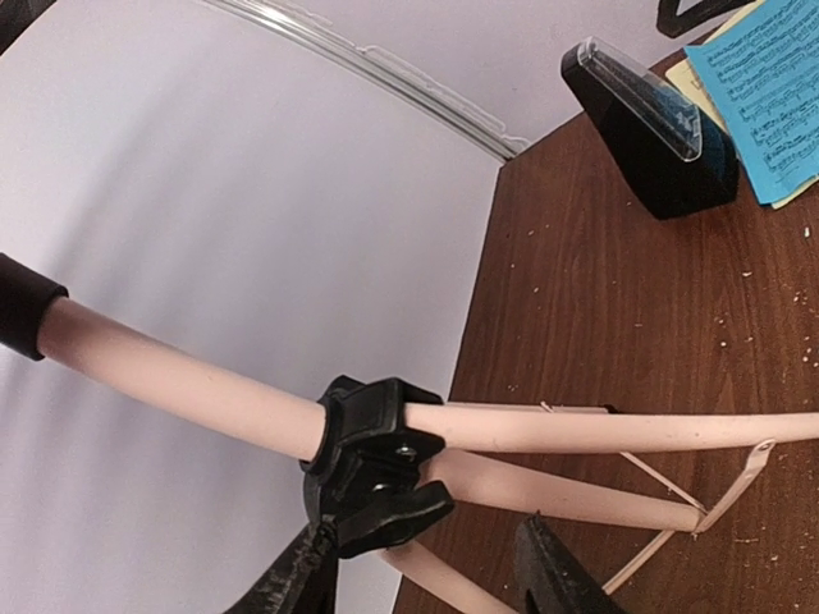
Question: For an arm entering from the left edge of the camera's view, which of the black clamp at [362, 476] or the black metronome is first in line?
Answer: the black clamp

Question: If y counts upward from the bottom of the image, does max(y of the black clamp, y of the black metronome) equal the y of the black clamp?
Answer: no

Question: When a scanner sweeps this picture from top to bottom, does it reach the black clamp earlier than the black metronome?
Answer: no

Question: If I tell someone standing where the camera is to look right of the black clamp to find the black metronome, is that correct advice?
Answer: yes

Question: Assuming identical actual sizes, which would cover more pixels: the black metronome or the black clamp?
Answer: the black clamp

Question: Moving straight at a fixed speed, which of the black metronome or the black clamp would take the camera more seconds to touch?
Answer: the black metronome

